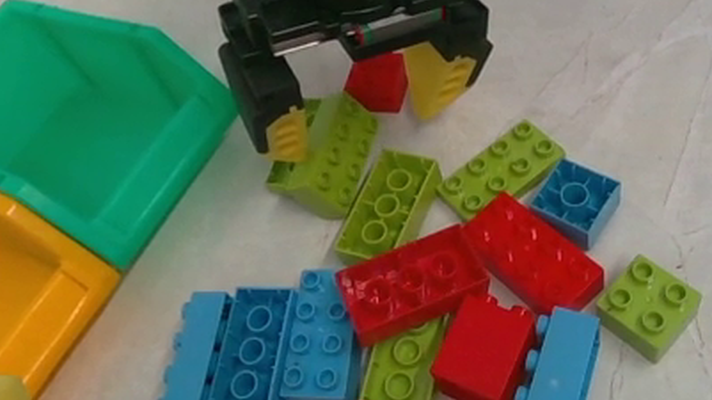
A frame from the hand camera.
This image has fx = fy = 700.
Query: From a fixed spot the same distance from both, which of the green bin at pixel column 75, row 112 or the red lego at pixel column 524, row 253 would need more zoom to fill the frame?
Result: the red lego
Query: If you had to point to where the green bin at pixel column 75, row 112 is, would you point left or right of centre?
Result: left
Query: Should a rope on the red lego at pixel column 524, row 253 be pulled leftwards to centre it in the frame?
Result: yes
